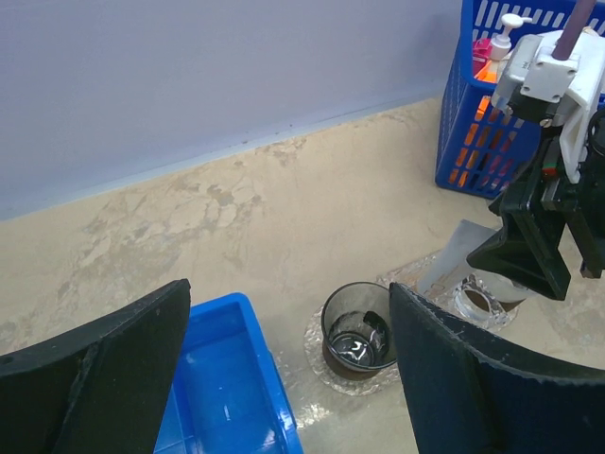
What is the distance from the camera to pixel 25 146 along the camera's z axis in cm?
48.7

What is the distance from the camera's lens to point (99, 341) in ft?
0.275

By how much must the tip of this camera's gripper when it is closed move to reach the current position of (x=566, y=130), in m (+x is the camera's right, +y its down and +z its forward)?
(0.148, -0.078, 0.049)

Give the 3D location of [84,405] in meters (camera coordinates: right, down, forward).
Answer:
(-0.047, 0.037, 0.077)

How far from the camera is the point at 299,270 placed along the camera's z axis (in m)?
0.488

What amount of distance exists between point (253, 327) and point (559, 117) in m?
0.290

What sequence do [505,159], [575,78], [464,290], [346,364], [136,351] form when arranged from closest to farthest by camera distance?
[136,351] < [575,78] < [346,364] < [464,290] < [505,159]

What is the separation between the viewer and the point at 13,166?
501 millimetres

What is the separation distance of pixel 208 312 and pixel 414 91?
0.591m

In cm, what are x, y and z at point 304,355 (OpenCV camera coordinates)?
(-0.4, 14.4, 42.4)

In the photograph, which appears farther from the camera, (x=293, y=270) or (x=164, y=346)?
(x=293, y=270)

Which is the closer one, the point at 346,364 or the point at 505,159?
the point at 346,364

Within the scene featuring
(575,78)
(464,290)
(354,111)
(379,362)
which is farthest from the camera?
(354,111)

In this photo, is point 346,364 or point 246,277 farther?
point 246,277

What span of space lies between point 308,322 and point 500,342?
373 millimetres

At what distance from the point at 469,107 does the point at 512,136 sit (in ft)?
0.238

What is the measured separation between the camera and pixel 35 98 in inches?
17.75

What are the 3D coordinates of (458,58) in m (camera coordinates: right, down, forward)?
(0.216, -0.248, 0.528)

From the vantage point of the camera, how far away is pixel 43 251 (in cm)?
48.5

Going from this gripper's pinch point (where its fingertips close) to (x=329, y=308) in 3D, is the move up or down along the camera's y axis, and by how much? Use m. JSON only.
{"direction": "down", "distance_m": 0.049}

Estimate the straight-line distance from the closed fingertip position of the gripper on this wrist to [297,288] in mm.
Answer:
328

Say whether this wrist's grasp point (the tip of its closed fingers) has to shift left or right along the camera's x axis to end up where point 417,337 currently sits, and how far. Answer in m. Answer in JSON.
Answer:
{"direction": "right", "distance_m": 0.041}

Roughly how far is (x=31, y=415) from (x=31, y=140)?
0.553 meters

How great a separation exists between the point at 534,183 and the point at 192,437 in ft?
1.188

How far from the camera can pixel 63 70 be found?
44.2 centimetres

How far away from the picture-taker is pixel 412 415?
0.115 meters

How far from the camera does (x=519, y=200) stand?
0.213m
